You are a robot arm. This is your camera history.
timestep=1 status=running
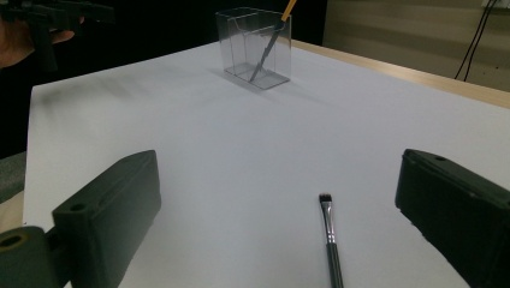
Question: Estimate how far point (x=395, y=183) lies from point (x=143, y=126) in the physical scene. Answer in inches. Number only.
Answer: 12

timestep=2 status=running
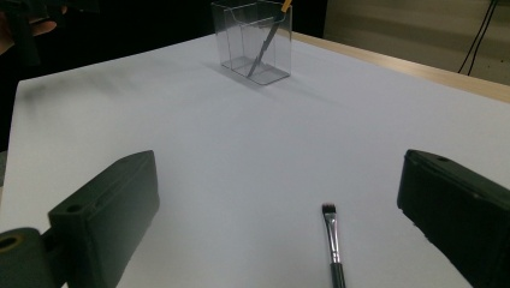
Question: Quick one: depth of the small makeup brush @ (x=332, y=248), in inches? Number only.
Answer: 7

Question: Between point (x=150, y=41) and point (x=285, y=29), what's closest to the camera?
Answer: point (x=285, y=29)

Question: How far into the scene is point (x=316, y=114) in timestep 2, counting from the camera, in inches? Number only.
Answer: 12

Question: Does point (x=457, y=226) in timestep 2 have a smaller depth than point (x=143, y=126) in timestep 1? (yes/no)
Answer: Yes.

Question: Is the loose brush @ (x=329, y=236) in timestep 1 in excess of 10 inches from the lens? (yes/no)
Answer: No.

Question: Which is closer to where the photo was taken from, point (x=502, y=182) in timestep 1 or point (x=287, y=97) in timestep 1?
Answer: point (x=502, y=182) in timestep 1

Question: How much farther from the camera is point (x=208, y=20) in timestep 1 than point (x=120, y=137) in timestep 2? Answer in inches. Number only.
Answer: 29

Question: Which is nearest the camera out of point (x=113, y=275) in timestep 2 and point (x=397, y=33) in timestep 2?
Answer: point (x=113, y=275) in timestep 2

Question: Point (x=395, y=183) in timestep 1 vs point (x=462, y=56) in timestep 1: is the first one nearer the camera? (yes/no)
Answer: Yes.

